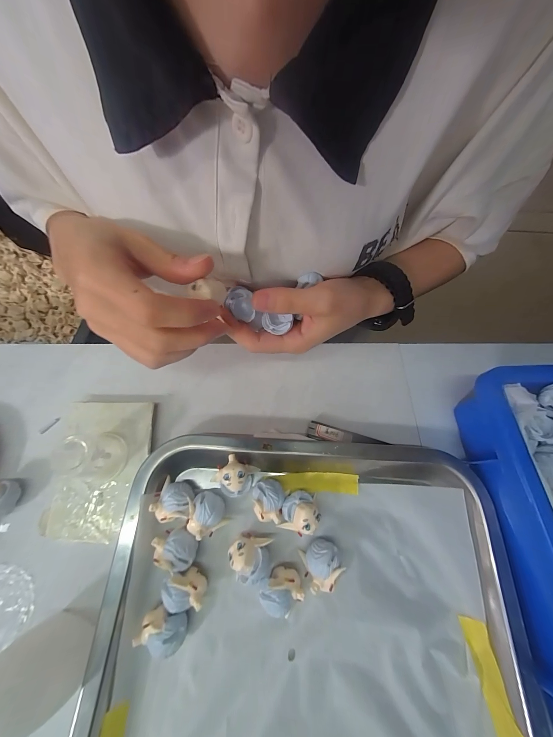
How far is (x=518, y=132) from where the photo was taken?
0.572 ft

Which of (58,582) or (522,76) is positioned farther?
(58,582)

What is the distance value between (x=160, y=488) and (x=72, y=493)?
6.5cm

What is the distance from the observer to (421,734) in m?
0.156

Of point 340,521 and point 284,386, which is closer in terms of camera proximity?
point 340,521

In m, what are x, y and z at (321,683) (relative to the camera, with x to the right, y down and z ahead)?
(0.028, 0.196, 0.162)

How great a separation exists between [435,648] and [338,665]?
6.4 centimetres

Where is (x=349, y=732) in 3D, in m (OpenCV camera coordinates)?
(0.044, 0.220, 0.157)

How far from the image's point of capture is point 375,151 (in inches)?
6.11

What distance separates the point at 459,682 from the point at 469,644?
22mm

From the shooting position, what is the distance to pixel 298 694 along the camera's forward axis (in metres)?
0.159

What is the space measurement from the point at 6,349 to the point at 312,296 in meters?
0.294

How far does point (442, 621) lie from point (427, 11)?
0.340 meters

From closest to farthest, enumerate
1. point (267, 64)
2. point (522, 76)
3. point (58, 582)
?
point (267, 64)
point (522, 76)
point (58, 582)

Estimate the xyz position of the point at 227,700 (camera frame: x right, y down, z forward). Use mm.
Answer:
(-30, 204, 159)

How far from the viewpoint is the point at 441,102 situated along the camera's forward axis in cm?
14.2

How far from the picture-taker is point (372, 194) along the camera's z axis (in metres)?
0.172

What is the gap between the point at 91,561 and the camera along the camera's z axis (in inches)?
7.38

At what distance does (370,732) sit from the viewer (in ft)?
0.514

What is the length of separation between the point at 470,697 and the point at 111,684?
0.713 feet

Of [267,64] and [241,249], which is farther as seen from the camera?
[241,249]

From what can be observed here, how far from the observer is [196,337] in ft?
0.536

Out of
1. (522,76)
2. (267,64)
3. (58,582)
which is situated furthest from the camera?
(58,582)
